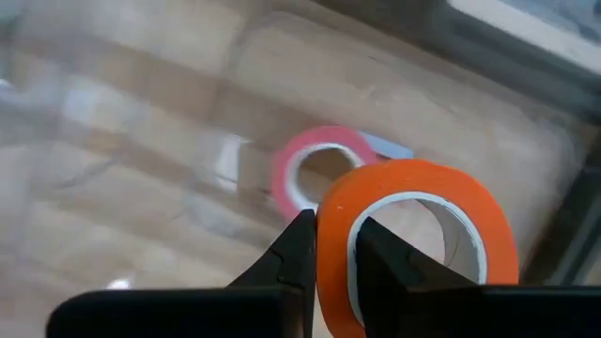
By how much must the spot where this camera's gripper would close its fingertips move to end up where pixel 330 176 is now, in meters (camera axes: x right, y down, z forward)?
(0.006, -0.014, 0.087)

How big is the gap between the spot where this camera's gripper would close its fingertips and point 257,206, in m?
0.10

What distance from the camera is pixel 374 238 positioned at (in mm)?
79

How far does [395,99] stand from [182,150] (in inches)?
5.54

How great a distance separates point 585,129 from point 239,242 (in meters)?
0.23

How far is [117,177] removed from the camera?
0.654 feet

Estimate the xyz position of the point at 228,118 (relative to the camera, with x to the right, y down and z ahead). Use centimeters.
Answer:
(-4.9, -3.3, 19.4)

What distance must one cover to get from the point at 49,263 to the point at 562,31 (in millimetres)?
359

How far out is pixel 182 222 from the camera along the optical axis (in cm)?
20.3

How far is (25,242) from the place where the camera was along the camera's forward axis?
0.20m

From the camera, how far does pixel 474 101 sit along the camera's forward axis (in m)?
0.19

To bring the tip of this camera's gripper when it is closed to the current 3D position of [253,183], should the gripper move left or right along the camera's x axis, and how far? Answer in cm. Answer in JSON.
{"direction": "left", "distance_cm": 4.5}

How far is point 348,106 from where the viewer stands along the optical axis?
191mm

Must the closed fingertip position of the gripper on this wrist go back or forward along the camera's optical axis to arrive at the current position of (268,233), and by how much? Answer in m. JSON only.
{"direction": "forward", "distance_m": 0.095}

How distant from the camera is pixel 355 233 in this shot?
0.09 metres

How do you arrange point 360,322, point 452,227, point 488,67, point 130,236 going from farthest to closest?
1. point 130,236
2. point 488,67
3. point 452,227
4. point 360,322

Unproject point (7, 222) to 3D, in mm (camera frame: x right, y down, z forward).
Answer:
(-202, 36, 204)

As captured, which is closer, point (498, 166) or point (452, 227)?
point (452, 227)

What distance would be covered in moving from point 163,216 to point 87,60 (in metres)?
0.11

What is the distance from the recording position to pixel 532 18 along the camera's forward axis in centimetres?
17.2

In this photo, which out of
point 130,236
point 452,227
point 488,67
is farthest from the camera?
point 130,236

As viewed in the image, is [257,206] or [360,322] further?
[257,206]

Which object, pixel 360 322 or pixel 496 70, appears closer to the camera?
pixel 360 322

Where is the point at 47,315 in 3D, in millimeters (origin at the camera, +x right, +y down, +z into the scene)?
(-183, 104, 213)

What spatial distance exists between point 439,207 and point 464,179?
0.01 m

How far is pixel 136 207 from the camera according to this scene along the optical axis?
202mm

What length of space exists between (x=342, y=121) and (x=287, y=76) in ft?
0.15
